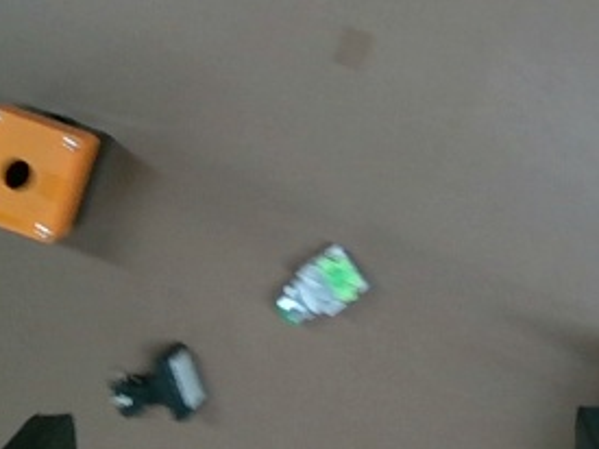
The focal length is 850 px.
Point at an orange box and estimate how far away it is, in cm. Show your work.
Location: (25, 171)
Opposite edges: (7, 228), (44, 116)
Span in the image = √((44 − 7)² + (228 − 116)²) = 118 px
Physical span ≈ 8.1 cm
Distance = focal length × physical span / span in the image = 850 × 8.1 / 118 = 58.3 cm
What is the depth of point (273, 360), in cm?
65.1
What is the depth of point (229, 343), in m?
0.650
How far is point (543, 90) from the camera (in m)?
0.647
